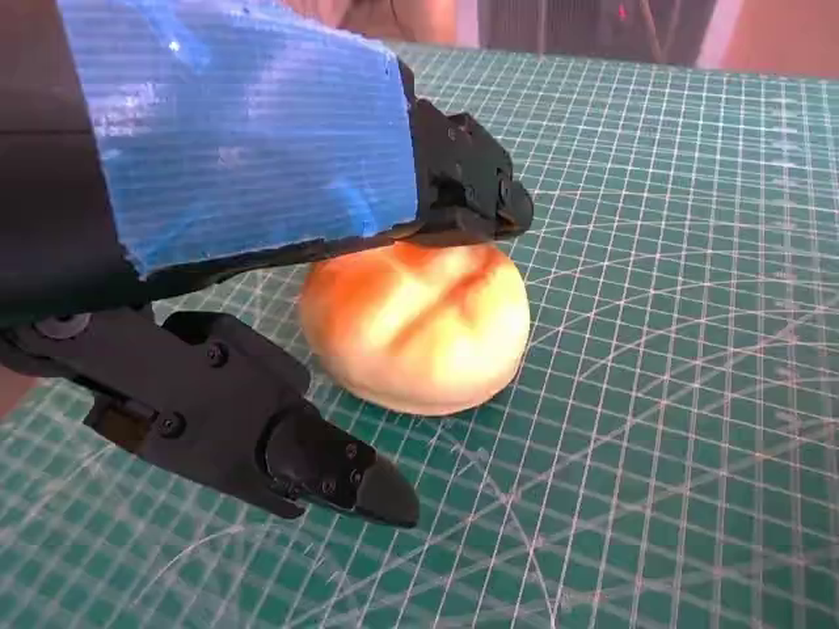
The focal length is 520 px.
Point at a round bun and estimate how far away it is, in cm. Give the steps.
Pixel: (420, 328)
Edges: (300, 325), (528, 332)
Apparent size = √((528 − 300)² + (332 − 325)²) = 228 px
Real size ≈ 7.4 cm
Distance from the camera = focal length × real size ÷ apparent size = 520 × 7.4 ÷ 228 = 16.9 cm
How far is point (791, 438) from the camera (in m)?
0.160
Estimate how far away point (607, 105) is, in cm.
28.7
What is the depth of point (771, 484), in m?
0.153
